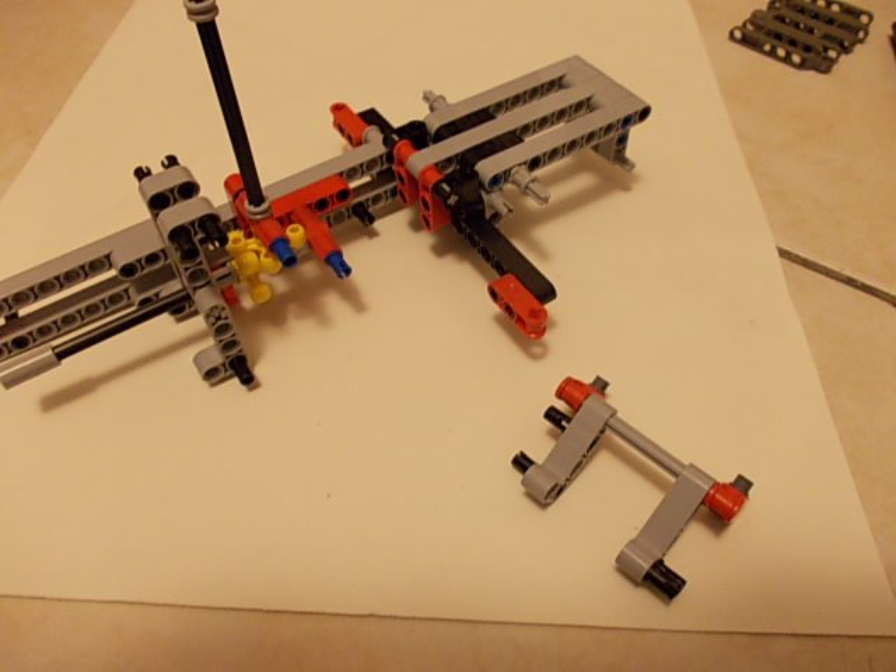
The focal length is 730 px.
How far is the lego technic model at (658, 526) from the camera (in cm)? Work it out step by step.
Edges: (554, 394), (734, 519)
True size ≈ 6.1 cm
Apparent size = sqrt((734 - 554)^2 + (519 - 394)^2) = 219 px
Distance from the camera = focal length * true size / apparent size = 730 * 6.1 / 219 = 20.3 cm
